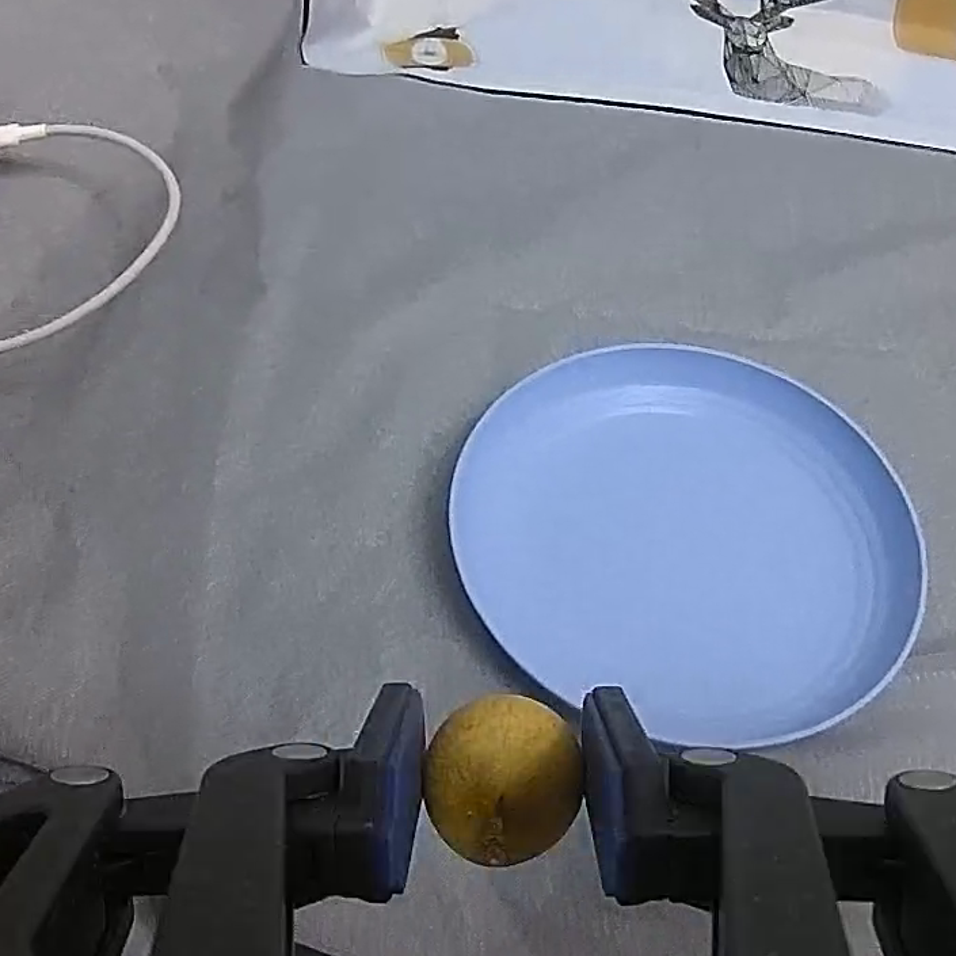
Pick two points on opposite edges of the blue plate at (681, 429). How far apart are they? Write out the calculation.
Actual size ≈ 19.6 cm
Opposite edges: (459, 451), (914, 635)
Size in the image = sqrt((914 - 459)^2 + (635 - 451)^2) = 491 px
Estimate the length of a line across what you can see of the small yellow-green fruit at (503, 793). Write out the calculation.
Actual size ≈ 2.4 cm
Opposite edges: (503, 693), (503, 867)
Size in the image = 867 - 693 = 174 px
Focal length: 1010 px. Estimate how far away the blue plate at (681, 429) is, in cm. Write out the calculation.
Depth = focal length * actual size / size in the image = 1010 * 19.6 / 491 = 40.3 cm
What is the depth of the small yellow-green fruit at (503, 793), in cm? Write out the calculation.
Depth = focal length * actual size / size in the image = 1010 * 2.4 / 174 = 13.9 cm
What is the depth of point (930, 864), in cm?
8.0
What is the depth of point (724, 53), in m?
0.67
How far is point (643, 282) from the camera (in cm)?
51.5
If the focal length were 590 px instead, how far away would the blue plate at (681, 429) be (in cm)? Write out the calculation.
Depth = focal length * actual size / size in the image = 590 * 19.6 / 491 = 23.6 cm
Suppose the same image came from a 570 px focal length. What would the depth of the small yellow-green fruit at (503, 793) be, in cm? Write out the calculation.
Depth = focal length * actual size / size in the image = 570 * 2.4 / 174 = 7.9 cm
